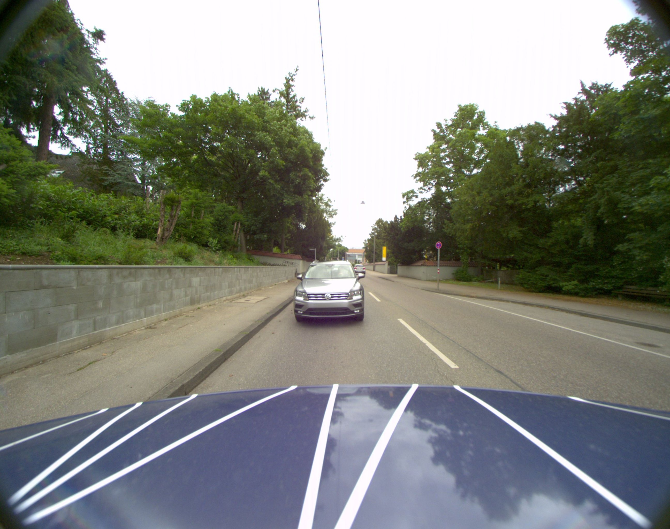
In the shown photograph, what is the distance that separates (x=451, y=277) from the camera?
2355cm

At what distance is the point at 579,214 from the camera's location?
14618 mm

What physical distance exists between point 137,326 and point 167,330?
0.59 meters

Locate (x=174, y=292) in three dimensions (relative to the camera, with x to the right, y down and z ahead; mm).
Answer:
(-3900, 619, 5685)

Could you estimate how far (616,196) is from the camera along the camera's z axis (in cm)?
923

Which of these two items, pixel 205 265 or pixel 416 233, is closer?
pixel 205 265

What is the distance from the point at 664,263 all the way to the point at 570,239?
3756mm

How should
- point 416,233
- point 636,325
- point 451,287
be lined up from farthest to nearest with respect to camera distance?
point 416,233 > point 451,287 > point 636,325

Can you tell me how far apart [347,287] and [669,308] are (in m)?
12.7

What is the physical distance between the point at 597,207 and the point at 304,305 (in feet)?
42.1

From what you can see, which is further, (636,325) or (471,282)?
(471,282)

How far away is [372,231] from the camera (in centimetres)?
6285

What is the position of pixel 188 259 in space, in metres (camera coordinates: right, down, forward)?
(-5.28, -0.28, 8.39)

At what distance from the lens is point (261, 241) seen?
2046 centimetres

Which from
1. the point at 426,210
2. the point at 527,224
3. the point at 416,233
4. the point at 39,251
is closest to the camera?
the point at 39,251

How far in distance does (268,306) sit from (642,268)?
1558 centimetres

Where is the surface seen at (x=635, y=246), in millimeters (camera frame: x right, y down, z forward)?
(11036, -746, 8668)

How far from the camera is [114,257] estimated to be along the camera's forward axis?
20.7 feet

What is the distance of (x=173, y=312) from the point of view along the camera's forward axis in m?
5.65

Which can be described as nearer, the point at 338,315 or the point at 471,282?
the point at 338,315

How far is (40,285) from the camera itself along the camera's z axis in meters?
3.09

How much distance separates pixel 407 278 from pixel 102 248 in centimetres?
2561

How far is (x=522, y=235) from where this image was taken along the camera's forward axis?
13896 mm
